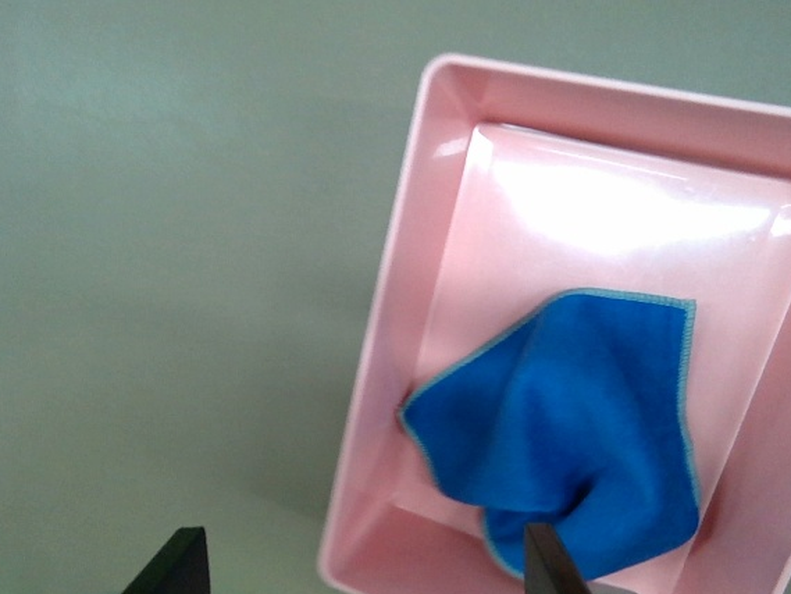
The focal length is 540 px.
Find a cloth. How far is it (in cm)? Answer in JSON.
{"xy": [556, 424], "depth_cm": 35.6}
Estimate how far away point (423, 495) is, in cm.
42.6
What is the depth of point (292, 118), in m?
0.401
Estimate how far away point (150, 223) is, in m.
0.454
